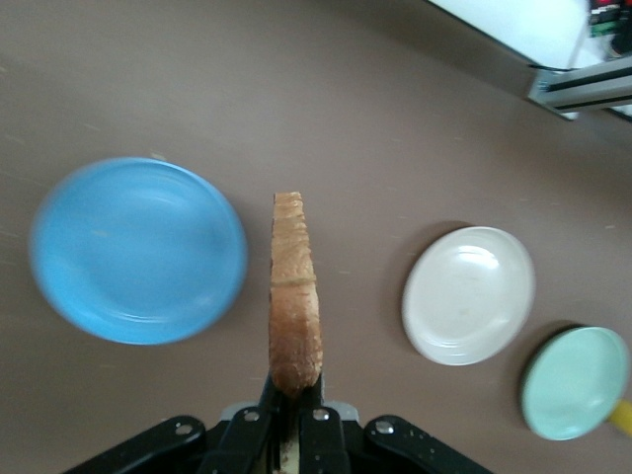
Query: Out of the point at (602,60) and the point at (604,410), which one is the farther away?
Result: point at (604,410)
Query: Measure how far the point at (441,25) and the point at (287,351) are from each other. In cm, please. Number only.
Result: 47.5
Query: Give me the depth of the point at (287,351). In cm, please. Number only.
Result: 11.9
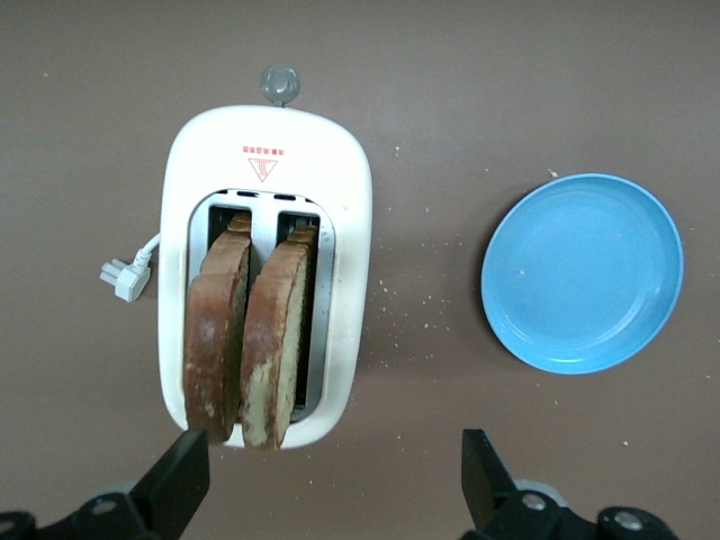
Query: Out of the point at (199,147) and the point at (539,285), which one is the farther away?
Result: point at (539,285)
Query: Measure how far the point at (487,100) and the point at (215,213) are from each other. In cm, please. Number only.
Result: 27.9
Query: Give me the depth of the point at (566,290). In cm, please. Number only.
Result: 43.8
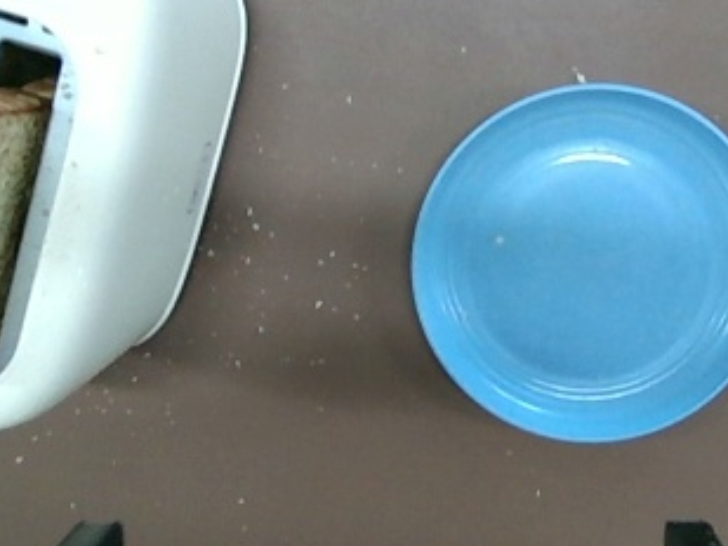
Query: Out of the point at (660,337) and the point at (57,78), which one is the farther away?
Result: point at (660,337)
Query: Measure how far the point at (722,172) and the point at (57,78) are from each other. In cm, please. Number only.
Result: 33.4
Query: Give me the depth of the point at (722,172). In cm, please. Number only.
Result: 47.5
